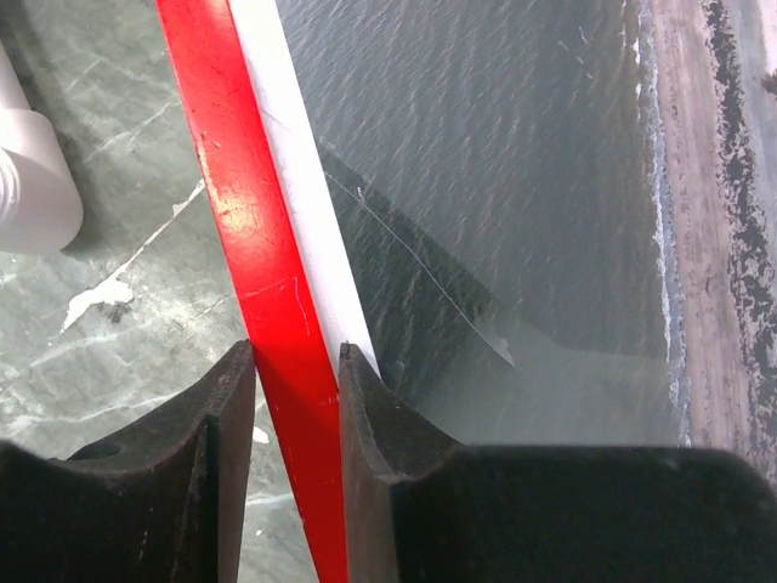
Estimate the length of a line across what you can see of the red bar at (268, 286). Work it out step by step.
Real span ≈ 1.9 cm
Edges: (237, 295), (304, 276)
Span in pixels = √((304 - 237)² + (295 - 276)²) = 70 px
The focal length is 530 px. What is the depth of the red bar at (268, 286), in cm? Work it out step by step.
Distance = focal length · real span / span in pixels = 530 · 1.9 / 70 = 14.4 cm
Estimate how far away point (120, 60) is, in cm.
20.6
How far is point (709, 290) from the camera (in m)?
0.180
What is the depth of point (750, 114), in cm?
17.2
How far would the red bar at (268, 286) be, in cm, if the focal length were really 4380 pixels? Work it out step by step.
Distance = focal length · real span / span in pixels = 4380 · 1.9 / 70 = 118.9 cm
